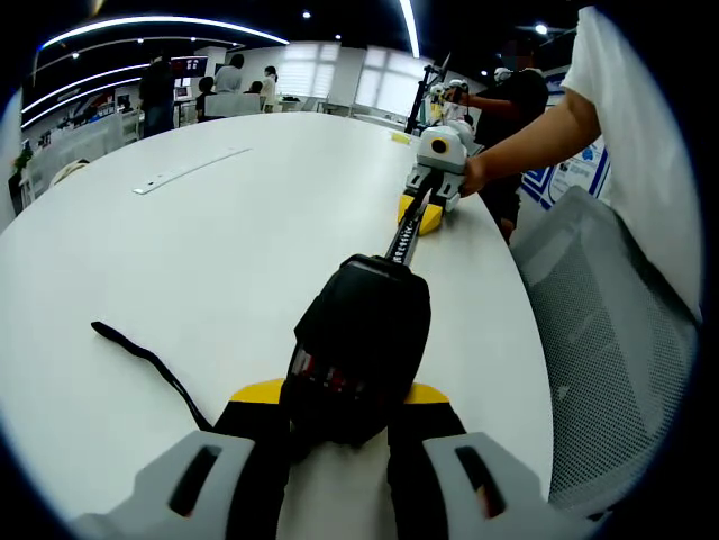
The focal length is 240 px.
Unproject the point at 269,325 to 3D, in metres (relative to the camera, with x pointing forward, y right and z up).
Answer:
(0.154, -0.055, -0.035)

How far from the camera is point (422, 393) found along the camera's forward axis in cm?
9.5

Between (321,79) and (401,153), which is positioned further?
(321,79)

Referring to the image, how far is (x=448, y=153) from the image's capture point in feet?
0.960

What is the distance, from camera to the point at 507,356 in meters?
0.175

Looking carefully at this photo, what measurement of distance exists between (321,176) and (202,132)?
576 millimetres

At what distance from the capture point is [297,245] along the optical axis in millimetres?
225

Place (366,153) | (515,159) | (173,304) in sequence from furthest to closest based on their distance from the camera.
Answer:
1. (366,153)
2. (515,159)
3. (173,304)

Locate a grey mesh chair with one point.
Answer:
(607,326)

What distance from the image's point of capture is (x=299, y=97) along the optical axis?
170.37 inches

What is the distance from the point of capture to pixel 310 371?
70 mm

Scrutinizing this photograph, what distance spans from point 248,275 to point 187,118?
4.603m

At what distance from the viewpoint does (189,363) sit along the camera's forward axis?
116mm

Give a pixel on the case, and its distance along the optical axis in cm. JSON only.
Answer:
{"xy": [360, 350], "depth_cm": 7.1}

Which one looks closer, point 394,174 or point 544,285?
point 544,285

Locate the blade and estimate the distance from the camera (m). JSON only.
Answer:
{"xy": [403, 239], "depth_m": 0.258}

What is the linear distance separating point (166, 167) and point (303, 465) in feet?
1.680

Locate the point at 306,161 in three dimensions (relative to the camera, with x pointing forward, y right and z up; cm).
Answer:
(43.5, -8.7, 22.9)

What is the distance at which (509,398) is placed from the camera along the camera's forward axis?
14.2 cm

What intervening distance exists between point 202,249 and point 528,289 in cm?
41.9
